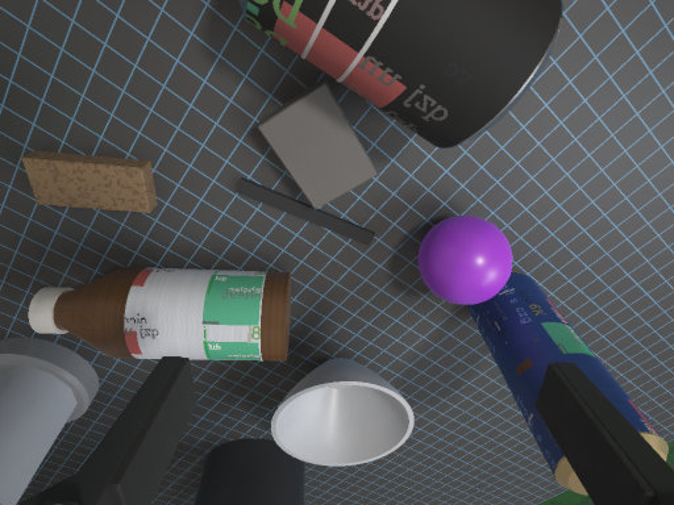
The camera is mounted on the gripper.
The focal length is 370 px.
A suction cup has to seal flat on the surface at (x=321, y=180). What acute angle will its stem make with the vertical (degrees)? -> around 0 deg
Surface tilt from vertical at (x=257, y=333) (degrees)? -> around 70 deg
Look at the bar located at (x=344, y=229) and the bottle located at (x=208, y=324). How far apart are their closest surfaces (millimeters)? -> around 37 mm
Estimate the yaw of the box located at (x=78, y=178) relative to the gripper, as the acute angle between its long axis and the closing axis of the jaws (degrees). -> around 6 deg
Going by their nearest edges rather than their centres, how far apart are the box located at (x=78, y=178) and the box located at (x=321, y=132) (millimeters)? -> around 72 mm
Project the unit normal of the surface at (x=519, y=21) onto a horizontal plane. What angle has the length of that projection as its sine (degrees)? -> around 24 deg
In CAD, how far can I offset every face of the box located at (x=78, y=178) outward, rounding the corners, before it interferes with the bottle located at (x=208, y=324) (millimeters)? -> around 38 mm
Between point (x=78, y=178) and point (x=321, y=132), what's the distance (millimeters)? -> around 142 mm
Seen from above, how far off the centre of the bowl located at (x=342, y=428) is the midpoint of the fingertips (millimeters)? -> around 175 mm
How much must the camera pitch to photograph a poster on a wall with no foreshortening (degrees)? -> around 57 deg
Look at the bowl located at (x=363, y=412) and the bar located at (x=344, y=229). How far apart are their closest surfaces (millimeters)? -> around 94 mm
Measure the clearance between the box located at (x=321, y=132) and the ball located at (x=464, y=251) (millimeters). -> around 51 mm
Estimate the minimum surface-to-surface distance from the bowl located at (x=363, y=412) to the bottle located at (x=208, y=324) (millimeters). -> around 27 mm
